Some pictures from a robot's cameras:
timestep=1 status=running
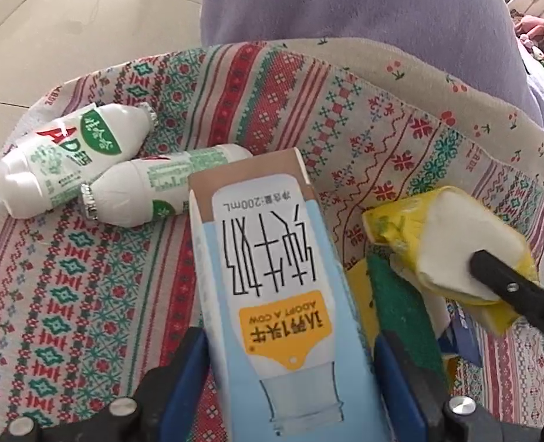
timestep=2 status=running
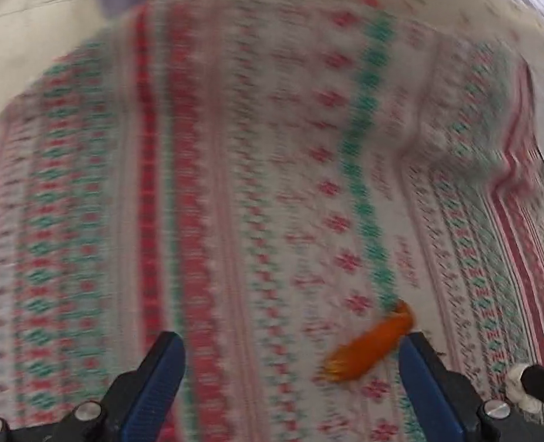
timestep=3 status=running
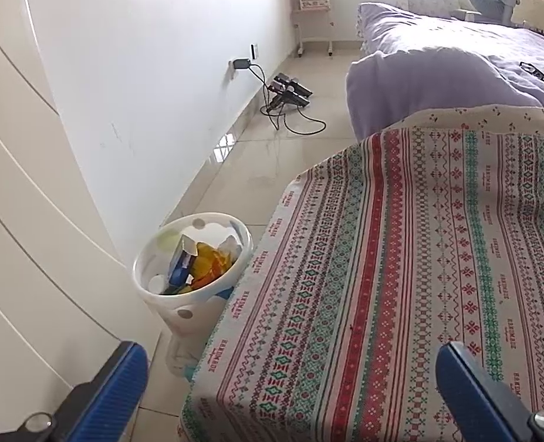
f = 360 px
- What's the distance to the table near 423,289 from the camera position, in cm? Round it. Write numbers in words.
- thirty-eight centimetres
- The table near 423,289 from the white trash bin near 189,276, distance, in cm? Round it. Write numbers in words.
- thirty-three centimetres
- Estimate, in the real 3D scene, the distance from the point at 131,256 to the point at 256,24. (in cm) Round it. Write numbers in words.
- one hundred fifty-two centimetres
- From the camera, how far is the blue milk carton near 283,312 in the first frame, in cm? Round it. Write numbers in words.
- eleven centimetres
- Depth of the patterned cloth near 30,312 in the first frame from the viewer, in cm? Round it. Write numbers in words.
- sixteen centimetres
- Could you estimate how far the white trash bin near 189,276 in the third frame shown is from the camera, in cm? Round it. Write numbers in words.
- fifty-two centimetres
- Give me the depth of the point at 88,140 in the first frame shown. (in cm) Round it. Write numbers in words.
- twenty centimetres
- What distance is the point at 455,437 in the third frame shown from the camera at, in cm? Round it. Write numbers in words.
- twenty-four centimetres
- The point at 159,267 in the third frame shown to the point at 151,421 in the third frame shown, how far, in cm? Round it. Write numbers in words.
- thirty-one centimetres
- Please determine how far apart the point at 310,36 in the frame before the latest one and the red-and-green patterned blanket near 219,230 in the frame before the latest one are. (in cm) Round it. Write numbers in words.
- twelve centimetres
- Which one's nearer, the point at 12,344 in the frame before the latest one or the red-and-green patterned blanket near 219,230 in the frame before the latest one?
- the point at 12,344 in the frame before the latest one
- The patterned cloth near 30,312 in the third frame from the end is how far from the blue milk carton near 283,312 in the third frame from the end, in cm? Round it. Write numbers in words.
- fifteen centimetres
